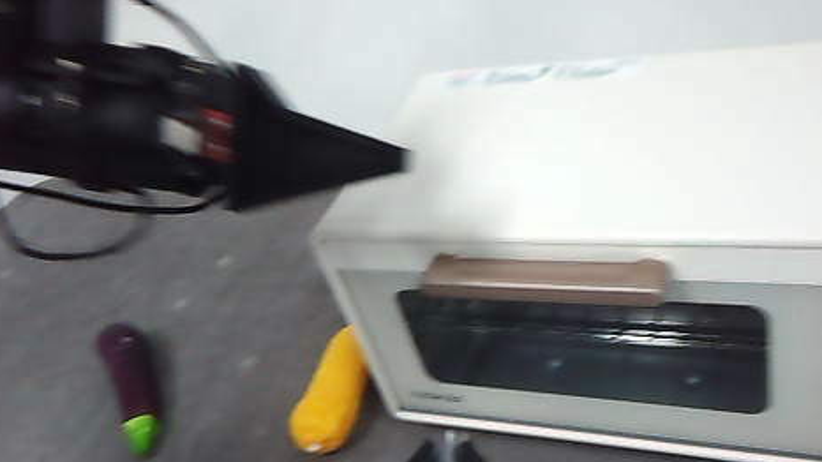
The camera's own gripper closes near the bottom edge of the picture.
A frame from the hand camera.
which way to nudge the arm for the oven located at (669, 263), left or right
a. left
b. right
b
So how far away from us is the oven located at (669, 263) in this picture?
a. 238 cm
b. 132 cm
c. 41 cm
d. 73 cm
c
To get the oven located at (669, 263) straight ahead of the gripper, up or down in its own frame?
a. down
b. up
a
